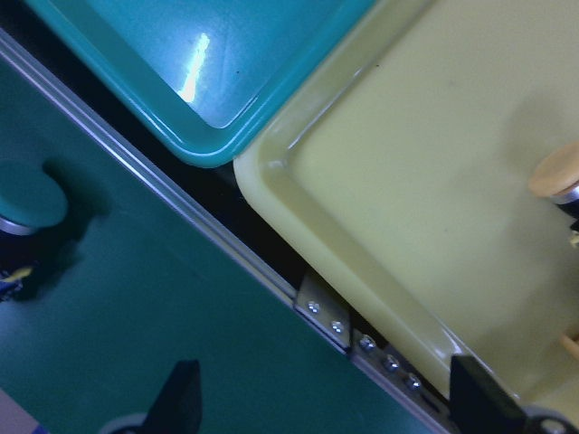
Between the spot at (351,197) and the spot at (192,314), the nearer to the camera turns out to be the spot at (192,314).
The distance from the spot at (74,303) to the spot at (351,197) is 16.4cm.
Of the pair the spot at (74,303) and the spot at (476,377), the one farther out is the spot at (74,303).
The distance of the spot at (185,104) from the spot at (346,21) is about 10.5cm.
From where the picture was taken, the spot at (185,104) is about 25.2cm away.
The photo places the spot at (346,21) at a depth of 21.0cm.
From the viewpoint of this photo, the spot at (177,128) is 23.5cm away.
